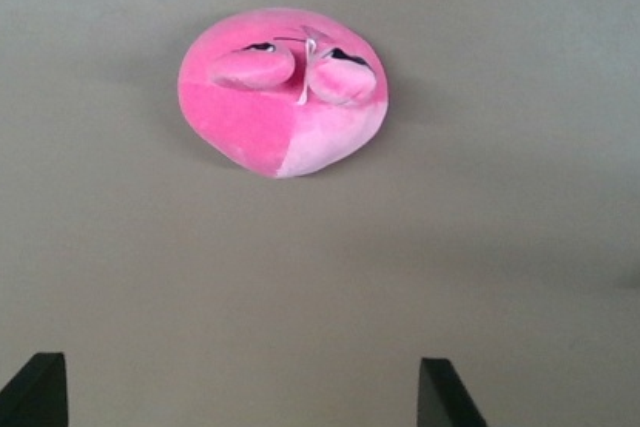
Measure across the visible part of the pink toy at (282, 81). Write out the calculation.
Real span ~ 14.3 cm
Endpoints: (282, 10), (282, 176)
Span in pixels = 176 - 10 = 166 px
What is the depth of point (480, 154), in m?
0.613
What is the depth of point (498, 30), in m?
0.591
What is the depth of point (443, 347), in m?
0.650
